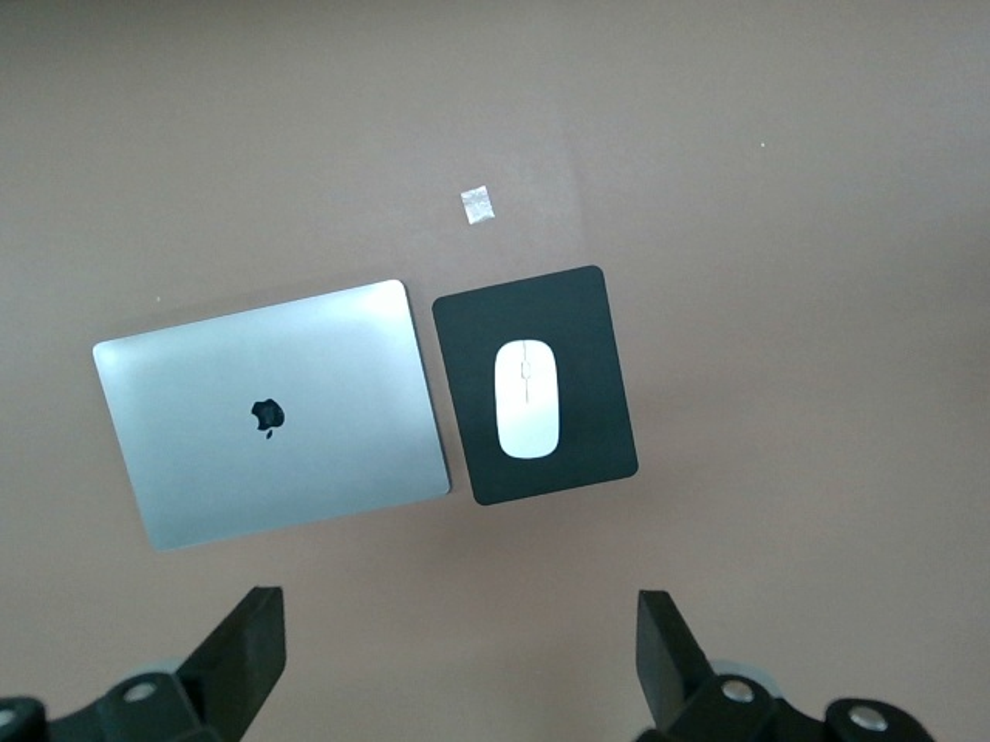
TCP lateral offset to the mouse: right by 4 centimeters
tool tip to the mouse along axis: 40 centimeters
